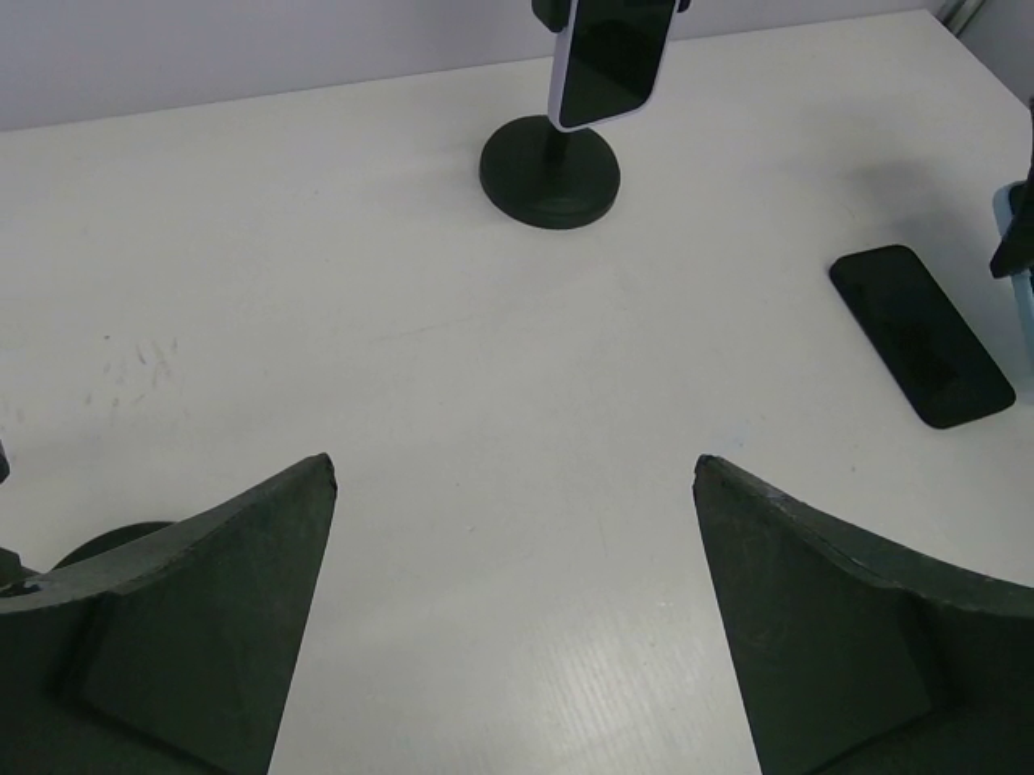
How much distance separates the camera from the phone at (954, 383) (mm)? 450 mm
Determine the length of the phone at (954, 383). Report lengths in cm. 14.9 cm
